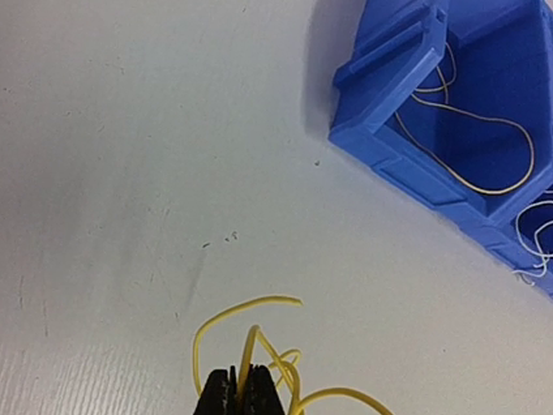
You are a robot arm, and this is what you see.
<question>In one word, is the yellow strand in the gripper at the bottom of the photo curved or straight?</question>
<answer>Curved</answer>
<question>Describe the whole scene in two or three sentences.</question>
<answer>A dark gripper at the bottom edge holds a bundle of yellow, cable-like strands above a pale surface with a few dark marks. At the upper right are blue open-topped containers with thin, light-coloured strands in them.</answer>
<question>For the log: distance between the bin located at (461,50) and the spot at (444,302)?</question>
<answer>0.256 m</answer>
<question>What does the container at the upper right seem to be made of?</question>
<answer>It seems to be made of plastic.</answer>
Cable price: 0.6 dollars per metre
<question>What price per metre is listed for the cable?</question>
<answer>The listed price is 0.6 dollars per metre.</answer>
